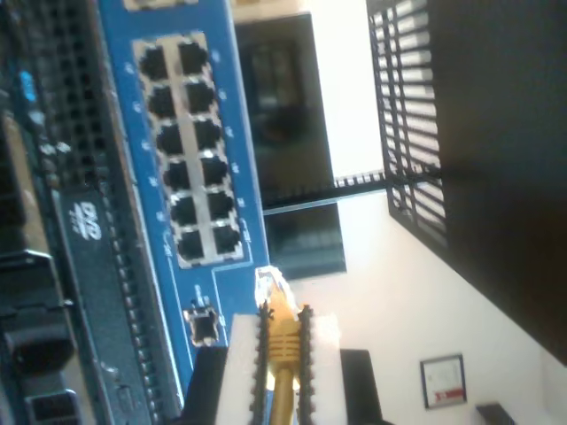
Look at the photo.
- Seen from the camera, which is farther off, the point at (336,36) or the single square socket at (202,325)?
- The point at (336,36).
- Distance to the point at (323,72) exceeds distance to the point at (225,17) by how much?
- 2336 millimeters.
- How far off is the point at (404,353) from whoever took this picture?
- 3041 millimeters.
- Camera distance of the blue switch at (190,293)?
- 217 millimeters.
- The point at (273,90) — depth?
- 2684 millimeters.
